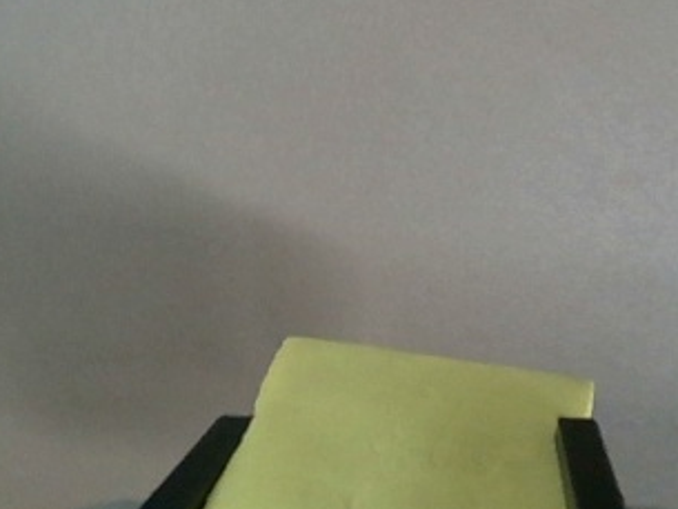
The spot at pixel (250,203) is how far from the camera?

27.6 cm

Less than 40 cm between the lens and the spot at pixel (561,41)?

yes

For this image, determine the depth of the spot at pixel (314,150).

27.4 cm

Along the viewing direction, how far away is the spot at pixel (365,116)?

27.2 cm

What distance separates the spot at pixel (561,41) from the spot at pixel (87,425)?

19.3 cm

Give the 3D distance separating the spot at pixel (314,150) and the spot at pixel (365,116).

1.9 cm

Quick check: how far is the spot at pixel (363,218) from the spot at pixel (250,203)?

3.6 cm

